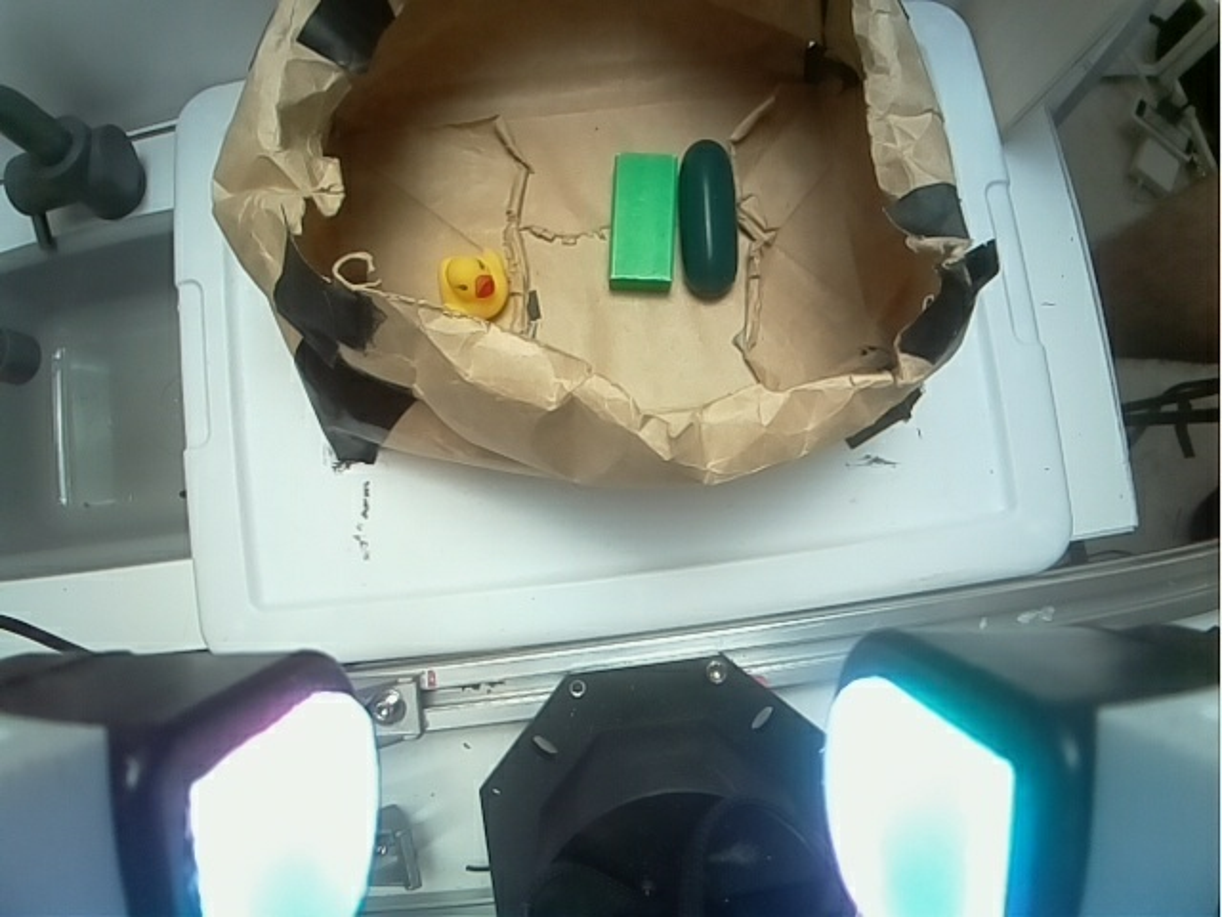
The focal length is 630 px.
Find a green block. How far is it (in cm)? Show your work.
Pixel: (646, 176)
Endpoints: (640, 289), (647, 155)
Span in the image = √((647 − 640)² + (289 − 155)²) = 134 px
True span ≈ 6.3 cm
Depth = focal length × true span / span in the image = 630 × 6.3 / 134 = 29.6 cm
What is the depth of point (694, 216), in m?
0.280
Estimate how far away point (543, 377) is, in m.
0.180
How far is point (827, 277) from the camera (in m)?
0.289
